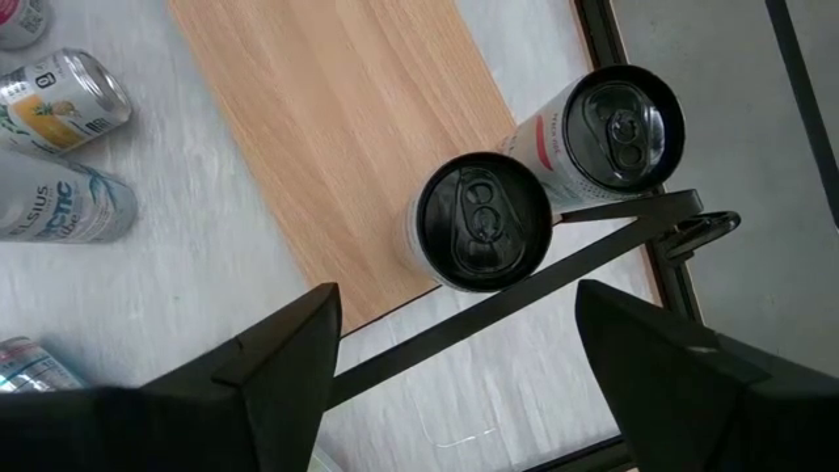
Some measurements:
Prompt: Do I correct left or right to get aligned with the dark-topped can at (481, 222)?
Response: right

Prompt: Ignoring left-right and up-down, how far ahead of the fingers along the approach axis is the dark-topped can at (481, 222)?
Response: 6.0 cm

